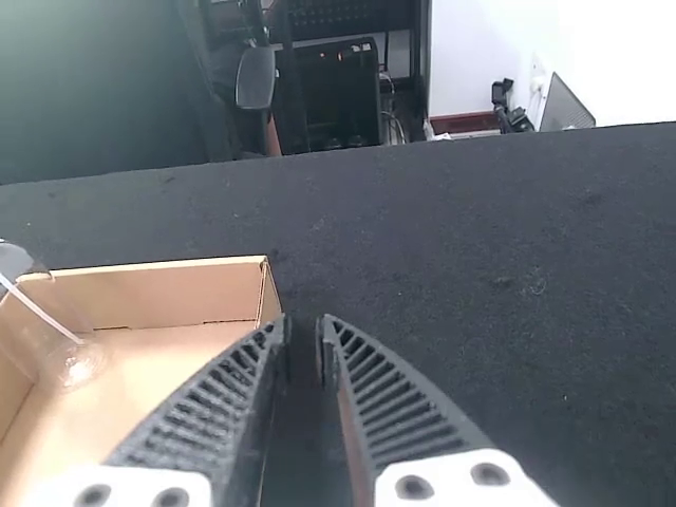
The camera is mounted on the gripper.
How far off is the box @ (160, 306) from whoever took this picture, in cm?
27.9 centimeters
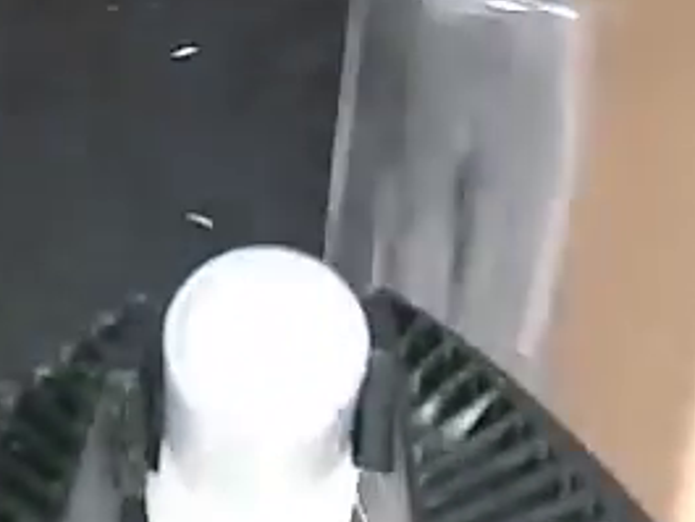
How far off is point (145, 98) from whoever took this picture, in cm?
19.0 centimeters
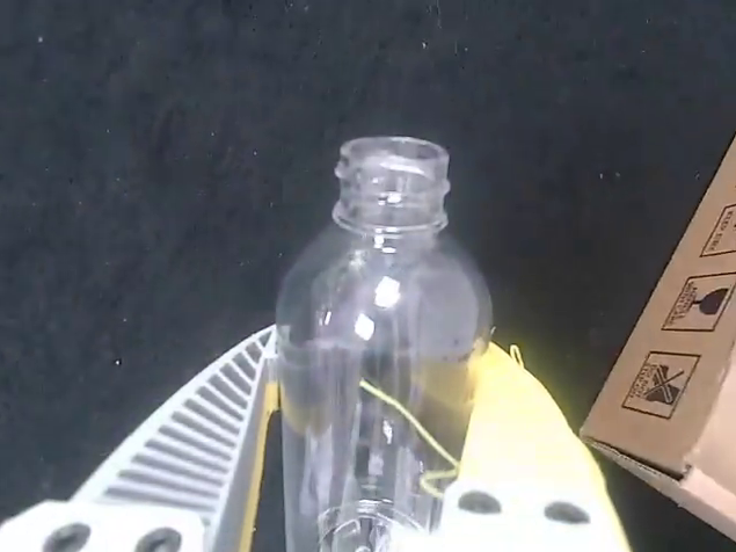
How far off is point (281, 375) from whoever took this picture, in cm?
11.5 centimeters
